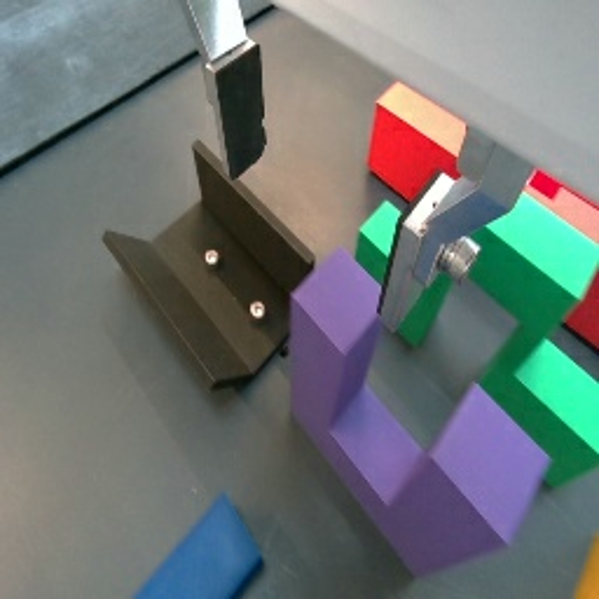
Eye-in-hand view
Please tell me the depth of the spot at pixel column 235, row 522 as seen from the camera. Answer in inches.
7.1
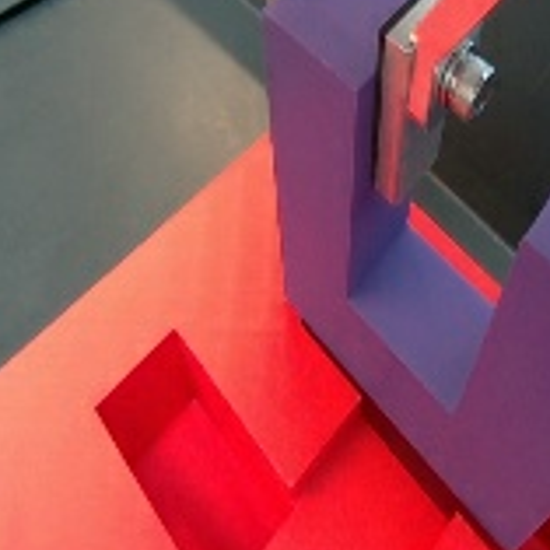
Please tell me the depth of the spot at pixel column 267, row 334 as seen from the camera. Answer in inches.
7.9
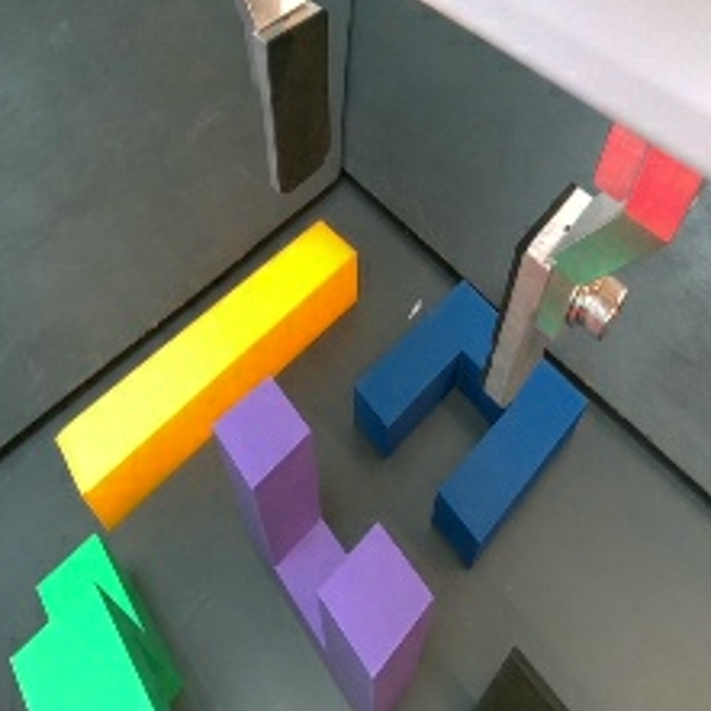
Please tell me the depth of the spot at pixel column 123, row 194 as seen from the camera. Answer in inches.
13.5
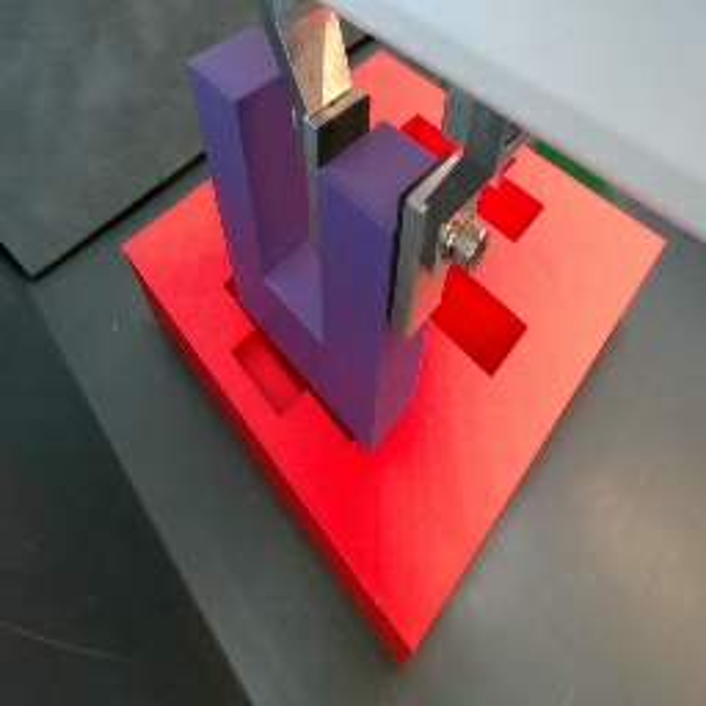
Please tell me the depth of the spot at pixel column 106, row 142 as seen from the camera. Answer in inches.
13.1
